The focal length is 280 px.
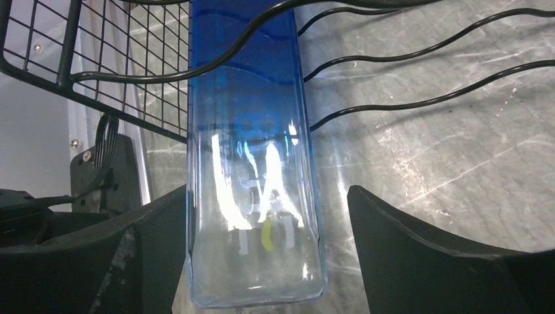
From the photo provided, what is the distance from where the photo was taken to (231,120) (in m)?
0.140

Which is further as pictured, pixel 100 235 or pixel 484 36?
pixel 484 36

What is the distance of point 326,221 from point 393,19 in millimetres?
150

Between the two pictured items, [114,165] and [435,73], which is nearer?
[435,73]

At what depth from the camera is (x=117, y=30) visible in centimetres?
31.0

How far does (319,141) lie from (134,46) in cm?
23.2

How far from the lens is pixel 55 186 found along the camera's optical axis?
0.942 ft

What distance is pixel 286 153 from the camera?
13.5cm

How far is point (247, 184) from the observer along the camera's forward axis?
0.426 ft

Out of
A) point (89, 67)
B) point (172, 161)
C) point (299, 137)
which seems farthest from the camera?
point (89, 67)

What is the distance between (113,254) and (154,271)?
0.028 metres

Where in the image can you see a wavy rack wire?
(124, 75)

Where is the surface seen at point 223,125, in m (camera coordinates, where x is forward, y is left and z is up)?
(0.138, 0.029, 0.015)

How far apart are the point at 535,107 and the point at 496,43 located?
46 millimetres

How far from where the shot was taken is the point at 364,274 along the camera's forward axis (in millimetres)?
123

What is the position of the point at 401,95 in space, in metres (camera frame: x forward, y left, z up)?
(0.188, -0.079, 0.040)

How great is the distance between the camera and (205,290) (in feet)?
0.386

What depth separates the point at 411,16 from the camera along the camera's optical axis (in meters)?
0.198
